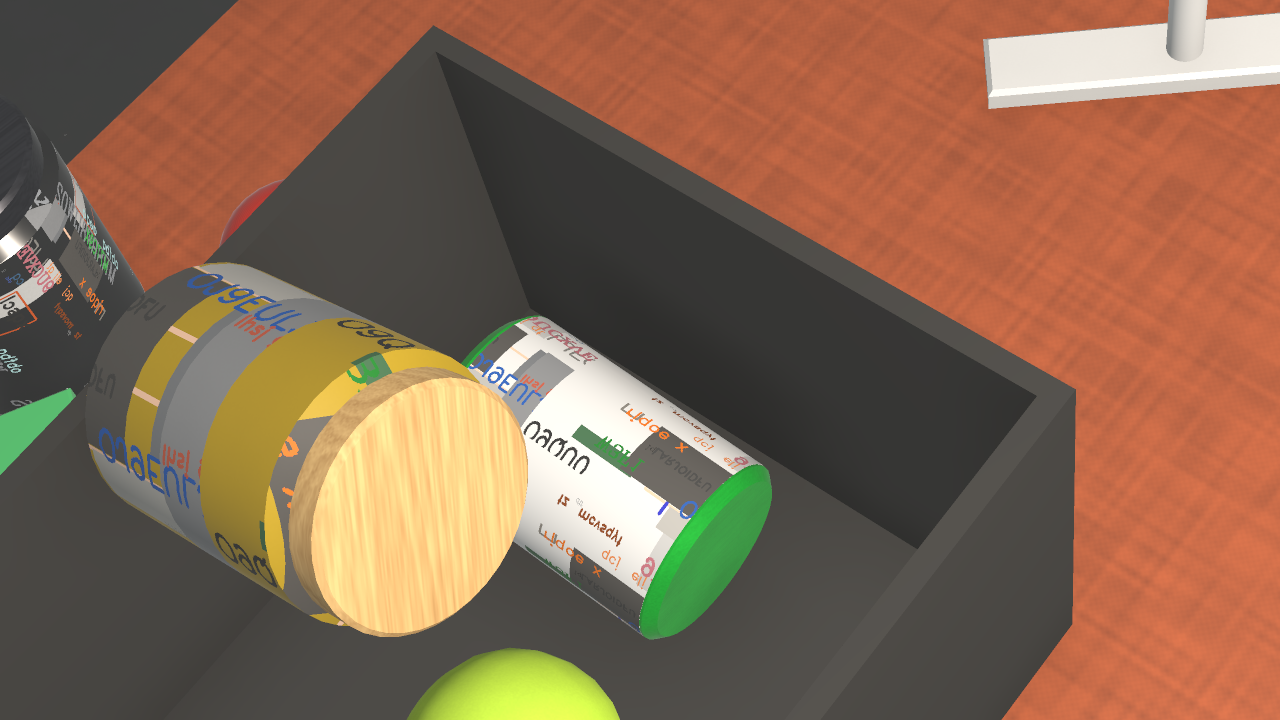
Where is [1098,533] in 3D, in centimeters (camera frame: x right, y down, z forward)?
(16.8, 6.4, 84.3)

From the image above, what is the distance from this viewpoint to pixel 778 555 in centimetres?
85.5

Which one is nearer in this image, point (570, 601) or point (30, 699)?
point (30, 699)

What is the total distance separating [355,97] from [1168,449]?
0.381 meters

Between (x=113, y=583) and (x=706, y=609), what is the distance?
21.2cm

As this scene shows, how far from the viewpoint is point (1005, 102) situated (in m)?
0.940

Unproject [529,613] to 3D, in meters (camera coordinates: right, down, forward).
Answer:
(-0.041, 0.095, 0.858)

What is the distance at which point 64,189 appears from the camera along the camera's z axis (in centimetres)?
86.7

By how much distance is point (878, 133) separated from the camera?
37.36 inches

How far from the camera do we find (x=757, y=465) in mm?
811

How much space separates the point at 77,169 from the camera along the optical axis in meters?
1.005

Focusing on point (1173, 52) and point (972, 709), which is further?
point (1173, 52)

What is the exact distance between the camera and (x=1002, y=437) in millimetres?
722

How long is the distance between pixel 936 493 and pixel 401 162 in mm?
218

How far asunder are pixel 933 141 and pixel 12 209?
1.199ft

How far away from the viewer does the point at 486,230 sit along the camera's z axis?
34.29 inches

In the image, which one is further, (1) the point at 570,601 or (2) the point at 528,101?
(1) the point at 570,601
